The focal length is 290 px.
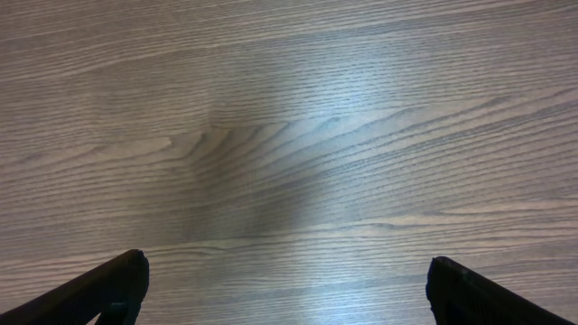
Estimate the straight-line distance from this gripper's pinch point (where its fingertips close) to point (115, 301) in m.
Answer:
0.05

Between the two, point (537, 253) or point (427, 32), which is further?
point (537, 253)

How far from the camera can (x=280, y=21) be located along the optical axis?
0.31 m

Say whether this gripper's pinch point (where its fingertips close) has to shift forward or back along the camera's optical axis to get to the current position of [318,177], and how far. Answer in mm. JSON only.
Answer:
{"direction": "forward", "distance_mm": 235}

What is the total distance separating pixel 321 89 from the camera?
0.32m

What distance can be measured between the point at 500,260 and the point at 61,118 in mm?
527

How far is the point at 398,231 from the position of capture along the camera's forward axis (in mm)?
336

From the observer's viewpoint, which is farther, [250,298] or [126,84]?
[250,298]

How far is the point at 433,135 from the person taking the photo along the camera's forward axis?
325 millimetres

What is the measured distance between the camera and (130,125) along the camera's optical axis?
0.32m

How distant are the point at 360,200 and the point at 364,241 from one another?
0.05m

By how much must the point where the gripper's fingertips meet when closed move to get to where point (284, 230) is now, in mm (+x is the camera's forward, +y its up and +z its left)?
(241, -43, 6)

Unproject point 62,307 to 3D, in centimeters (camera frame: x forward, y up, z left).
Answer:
(6.1, -3.0, 4.8)

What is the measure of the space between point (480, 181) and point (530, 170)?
5.8 centimetres

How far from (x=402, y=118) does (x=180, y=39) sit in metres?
0.26

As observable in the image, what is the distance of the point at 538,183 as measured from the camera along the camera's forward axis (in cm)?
33.0

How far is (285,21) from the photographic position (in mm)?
312

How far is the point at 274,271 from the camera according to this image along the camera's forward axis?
0.34 m

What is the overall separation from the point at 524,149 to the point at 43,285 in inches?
22.74

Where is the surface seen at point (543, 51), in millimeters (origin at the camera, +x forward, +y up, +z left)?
(315, 122, -274)

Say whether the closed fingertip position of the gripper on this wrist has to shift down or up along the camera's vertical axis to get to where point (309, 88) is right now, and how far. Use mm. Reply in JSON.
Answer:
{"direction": "up", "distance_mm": 116}

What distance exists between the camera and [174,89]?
0.32m

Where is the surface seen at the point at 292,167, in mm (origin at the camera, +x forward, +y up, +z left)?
(329, -5, -2)

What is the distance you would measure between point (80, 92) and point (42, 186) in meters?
0.12
